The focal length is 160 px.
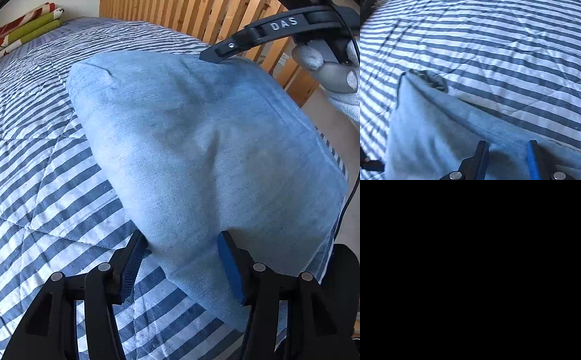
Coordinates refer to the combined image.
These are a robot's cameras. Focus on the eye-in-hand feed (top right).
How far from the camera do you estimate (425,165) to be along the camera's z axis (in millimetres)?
168

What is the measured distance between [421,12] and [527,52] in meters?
0.320

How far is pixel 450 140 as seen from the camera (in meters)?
0.165

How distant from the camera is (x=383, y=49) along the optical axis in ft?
1.191

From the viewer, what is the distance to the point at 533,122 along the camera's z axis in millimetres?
170

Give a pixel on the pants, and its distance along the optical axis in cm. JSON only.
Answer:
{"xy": [434, 137], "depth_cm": 17.3}

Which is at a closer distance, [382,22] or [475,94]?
[475,94]

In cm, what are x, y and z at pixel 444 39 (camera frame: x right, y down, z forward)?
(-5.3, -9.5, 28.9)

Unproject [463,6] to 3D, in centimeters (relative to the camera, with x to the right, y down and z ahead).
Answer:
(-2.4, -18.9, 32.8)

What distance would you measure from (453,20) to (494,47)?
0.435 ft

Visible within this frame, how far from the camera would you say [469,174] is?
0.265 ft

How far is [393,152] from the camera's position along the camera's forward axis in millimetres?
193

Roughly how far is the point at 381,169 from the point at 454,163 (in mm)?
154

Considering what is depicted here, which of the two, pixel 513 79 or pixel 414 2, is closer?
pixel 513 79

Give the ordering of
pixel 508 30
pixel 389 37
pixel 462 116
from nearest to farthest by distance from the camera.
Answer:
pixel 462 116, pixel 508 30, pixel 389 37

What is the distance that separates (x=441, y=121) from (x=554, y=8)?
0.916 ft

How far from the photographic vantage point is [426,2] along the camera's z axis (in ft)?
1.349

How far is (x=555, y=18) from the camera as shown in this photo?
0.768 feet
